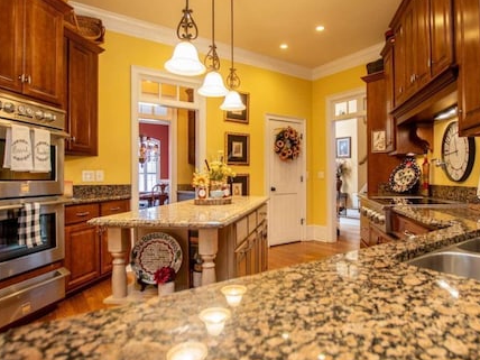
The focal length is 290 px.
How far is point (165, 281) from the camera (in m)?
1.71
